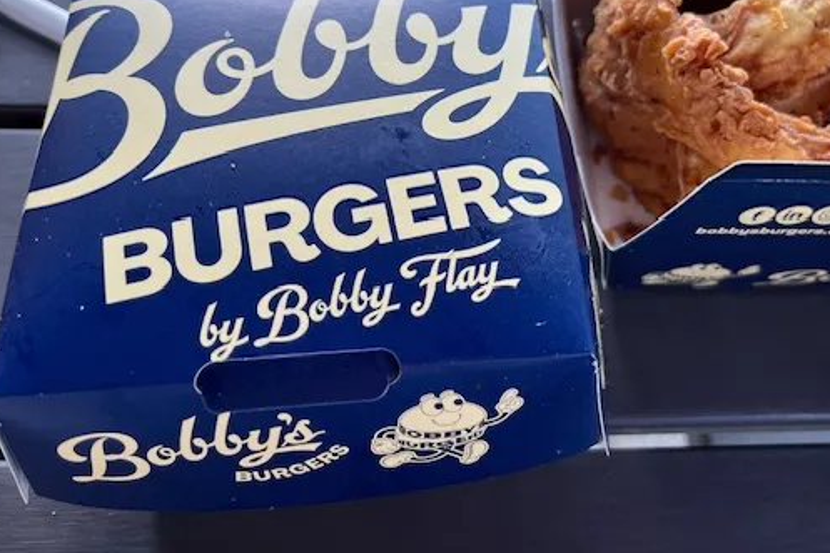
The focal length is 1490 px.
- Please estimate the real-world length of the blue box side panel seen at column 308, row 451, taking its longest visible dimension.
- My estimate is 4 in.
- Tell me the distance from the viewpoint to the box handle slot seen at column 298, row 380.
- Approximately 11 in.
